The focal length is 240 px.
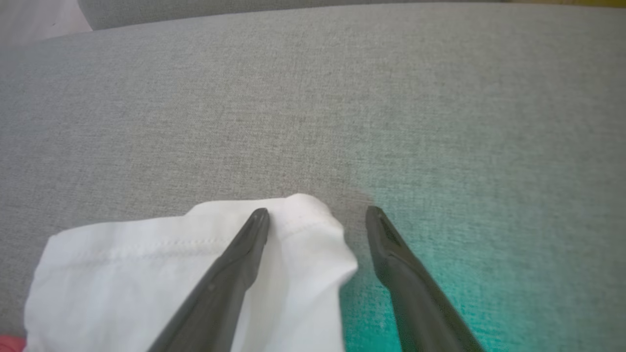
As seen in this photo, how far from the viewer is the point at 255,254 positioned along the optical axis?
8.5cm

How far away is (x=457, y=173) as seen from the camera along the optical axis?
10.1cm

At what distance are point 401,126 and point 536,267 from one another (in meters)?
0.077

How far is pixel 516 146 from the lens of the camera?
10.3 cm

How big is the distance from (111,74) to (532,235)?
26.3cm

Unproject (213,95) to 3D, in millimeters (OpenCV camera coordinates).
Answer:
(-59, -60, 141)

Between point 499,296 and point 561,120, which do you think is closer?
point 499,296

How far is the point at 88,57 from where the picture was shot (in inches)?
7.27

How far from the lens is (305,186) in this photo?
0.110 meters

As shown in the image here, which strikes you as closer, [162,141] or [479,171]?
[479,171]

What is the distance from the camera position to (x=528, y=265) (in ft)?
0.281

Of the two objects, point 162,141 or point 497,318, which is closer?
point 497,318

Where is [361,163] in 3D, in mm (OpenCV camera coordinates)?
(22, -15, 111)

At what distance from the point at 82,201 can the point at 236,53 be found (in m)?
0.123

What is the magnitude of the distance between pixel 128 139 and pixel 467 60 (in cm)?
19.4

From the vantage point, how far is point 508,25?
0.428 ft

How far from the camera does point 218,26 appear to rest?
0.543 feet

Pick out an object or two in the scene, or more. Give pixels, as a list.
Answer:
- white sleeve (122, 274)
